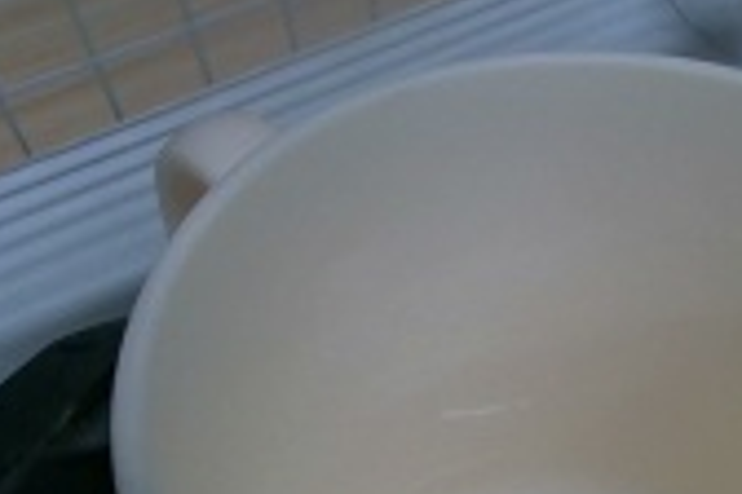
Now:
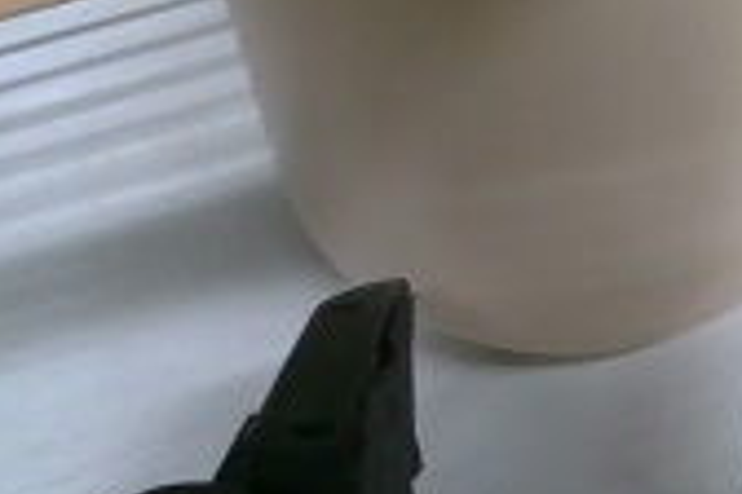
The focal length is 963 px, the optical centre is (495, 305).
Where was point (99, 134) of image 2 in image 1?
out of view
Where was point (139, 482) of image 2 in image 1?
out of view
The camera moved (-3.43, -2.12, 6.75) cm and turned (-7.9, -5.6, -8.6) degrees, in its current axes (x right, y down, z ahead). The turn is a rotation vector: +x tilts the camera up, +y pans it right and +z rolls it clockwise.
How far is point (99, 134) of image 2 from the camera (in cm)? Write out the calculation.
In image 1: out of view, so can't triangulate
Estimated depth ≈ 15.6 cm
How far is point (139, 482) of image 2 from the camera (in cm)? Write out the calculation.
In image 1: out of view, so can't triangulate
Estimated depth ≈ 12.6 cm
